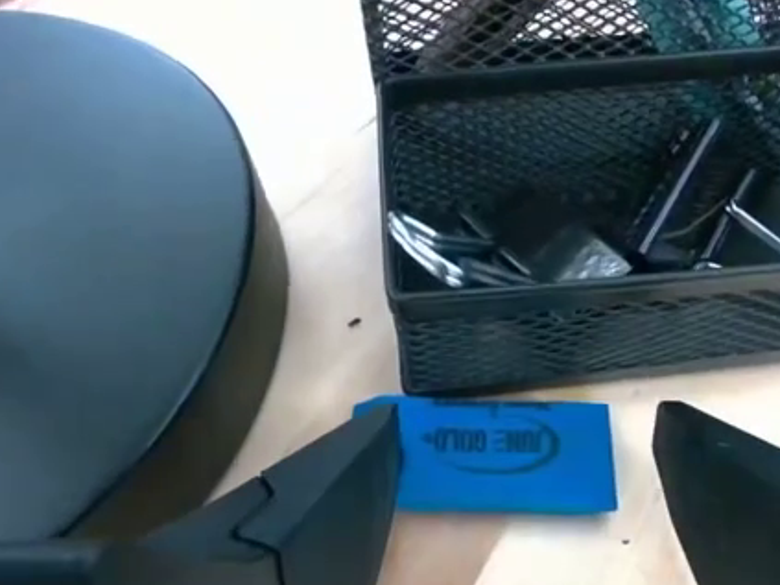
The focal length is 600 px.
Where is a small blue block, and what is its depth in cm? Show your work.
Location: (498, 454)
Edge pixels: (484, 512), (487, 403)
Size in the image = √((487 - 484)² + (512 - 403)²) = 109 px
True size ≈ 1.9 cm
Distance from the camera = focal length · true size / size in the image = 600 · 1.9 / 109 = 10.5 cm
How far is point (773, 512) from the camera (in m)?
0.07
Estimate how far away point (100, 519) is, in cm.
8.4
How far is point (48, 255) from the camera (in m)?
0.10
